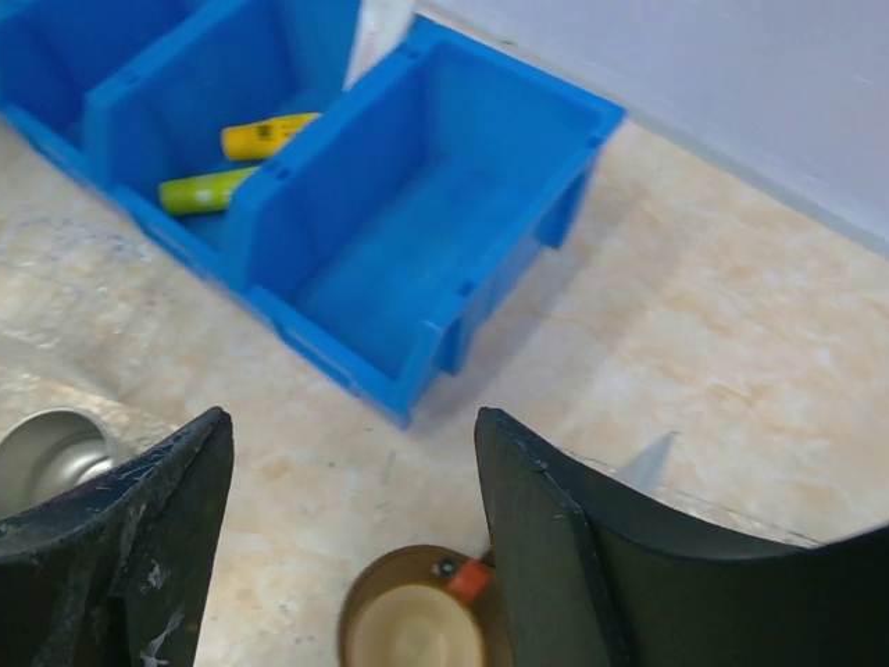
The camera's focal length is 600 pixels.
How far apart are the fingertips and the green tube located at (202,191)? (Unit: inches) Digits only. 15.4
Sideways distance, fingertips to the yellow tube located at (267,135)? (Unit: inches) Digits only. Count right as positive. -3.4
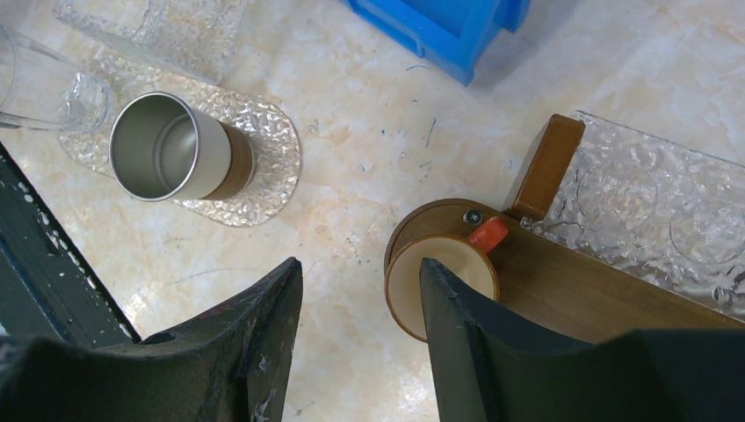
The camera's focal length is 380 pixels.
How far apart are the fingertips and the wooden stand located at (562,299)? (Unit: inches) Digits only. 6.7
